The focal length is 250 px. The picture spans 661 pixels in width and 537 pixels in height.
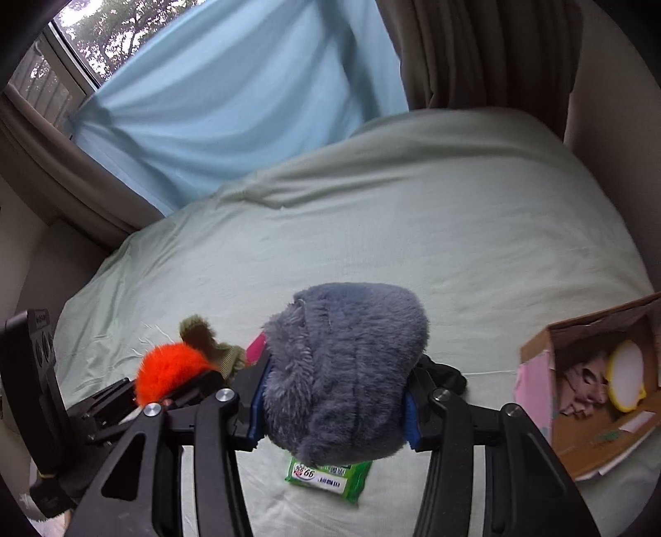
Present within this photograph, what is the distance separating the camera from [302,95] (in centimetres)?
65.1

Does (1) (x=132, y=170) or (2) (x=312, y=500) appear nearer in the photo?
(2) (x=312, y=500)

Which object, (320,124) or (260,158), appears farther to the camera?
(260,158)

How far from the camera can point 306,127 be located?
757 millimetres

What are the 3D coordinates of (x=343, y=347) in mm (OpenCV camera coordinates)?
(4, 23, 87)

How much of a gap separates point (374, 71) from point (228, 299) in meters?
0.776

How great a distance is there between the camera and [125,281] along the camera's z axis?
0.720 m

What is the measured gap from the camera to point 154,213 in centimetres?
93.2

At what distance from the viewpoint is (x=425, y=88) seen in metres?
0.459

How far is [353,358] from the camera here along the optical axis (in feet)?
0.279

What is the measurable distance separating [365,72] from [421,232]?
605 mm

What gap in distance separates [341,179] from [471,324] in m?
0.375

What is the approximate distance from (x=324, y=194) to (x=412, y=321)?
45.8 cm

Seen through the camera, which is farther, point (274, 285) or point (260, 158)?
point (260, 158)

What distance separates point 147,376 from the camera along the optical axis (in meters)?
0.133

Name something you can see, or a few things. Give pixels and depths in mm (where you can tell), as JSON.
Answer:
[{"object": "open cardboard box", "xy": [578, 438]}, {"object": "grey furry plush", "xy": [343, 372], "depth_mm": 83}, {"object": "green wipes packet", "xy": [331, 475], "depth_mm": 258}]

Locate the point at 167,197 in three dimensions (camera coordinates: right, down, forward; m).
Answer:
(-0.750, -0.387, 0.939)

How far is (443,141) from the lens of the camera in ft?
1.412
